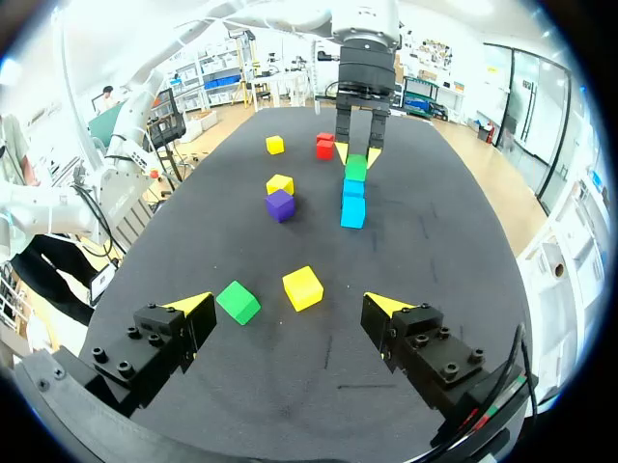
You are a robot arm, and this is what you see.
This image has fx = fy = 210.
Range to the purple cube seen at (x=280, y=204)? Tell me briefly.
27.0 cm from the camera.

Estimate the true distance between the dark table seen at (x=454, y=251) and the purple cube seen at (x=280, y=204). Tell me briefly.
Roughly 26.3 cm.

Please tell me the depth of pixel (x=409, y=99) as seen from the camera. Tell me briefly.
Somewhere near 301.2 cm.

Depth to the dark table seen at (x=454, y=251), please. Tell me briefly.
Looks like 23.0 cm.

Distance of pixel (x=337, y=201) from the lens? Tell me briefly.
Somewhere near 31.4 cm.

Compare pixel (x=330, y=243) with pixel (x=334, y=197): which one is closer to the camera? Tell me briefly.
Pixel (x=330, y=243) is in front.

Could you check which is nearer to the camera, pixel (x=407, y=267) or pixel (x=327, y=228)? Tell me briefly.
That would be pixel (x=407, y=267).

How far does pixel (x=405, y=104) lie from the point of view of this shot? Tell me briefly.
Around 309.4 cm.

